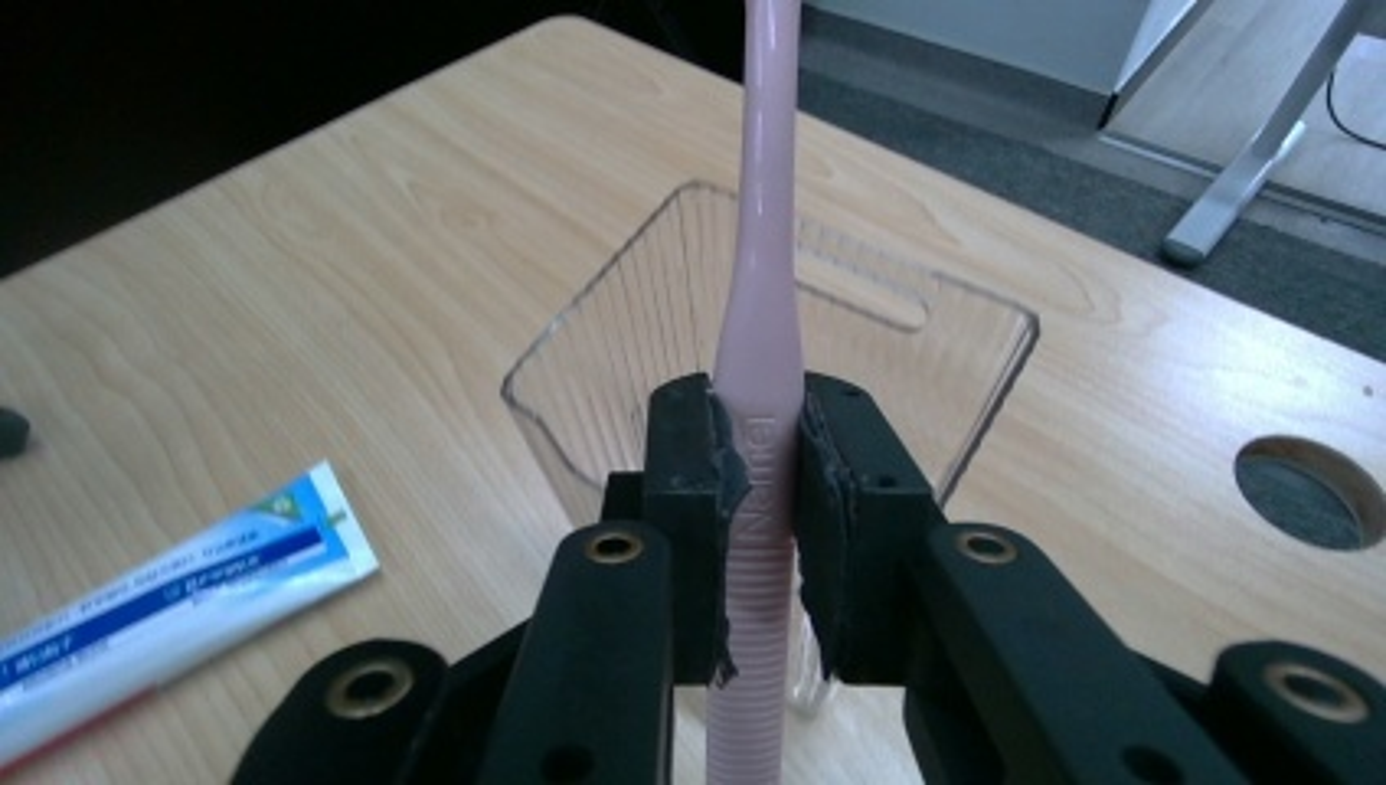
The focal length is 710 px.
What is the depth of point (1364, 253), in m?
1.149
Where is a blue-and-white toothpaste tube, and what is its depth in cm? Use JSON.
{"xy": [282, 554], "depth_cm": 26.2}
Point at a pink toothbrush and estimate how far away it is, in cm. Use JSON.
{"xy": [756, 371], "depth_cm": 8.9}
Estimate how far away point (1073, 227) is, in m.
1.236
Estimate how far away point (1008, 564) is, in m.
0.068
